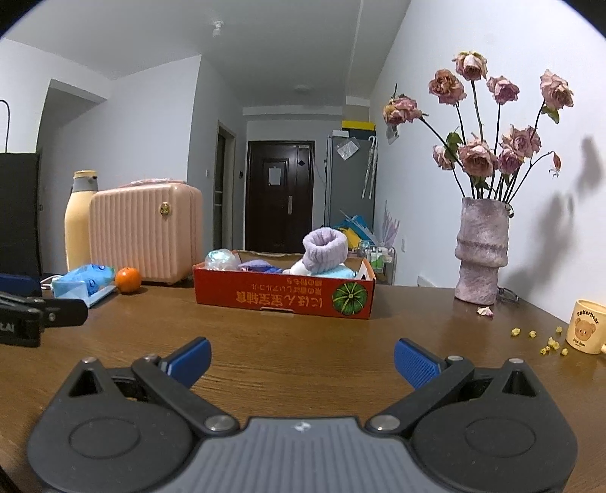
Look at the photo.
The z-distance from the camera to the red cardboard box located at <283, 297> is 0.49 m.
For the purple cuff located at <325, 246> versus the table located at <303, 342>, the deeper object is the purple cuff.
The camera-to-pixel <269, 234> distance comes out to 5.00 m.
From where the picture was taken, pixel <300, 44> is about 2.23 m away.
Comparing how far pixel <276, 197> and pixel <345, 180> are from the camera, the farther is pixel <276, 197>.
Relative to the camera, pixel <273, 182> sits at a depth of 4.79 m.
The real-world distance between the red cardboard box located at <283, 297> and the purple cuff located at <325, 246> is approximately 0.12 m.
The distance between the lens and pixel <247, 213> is 4.93 m.
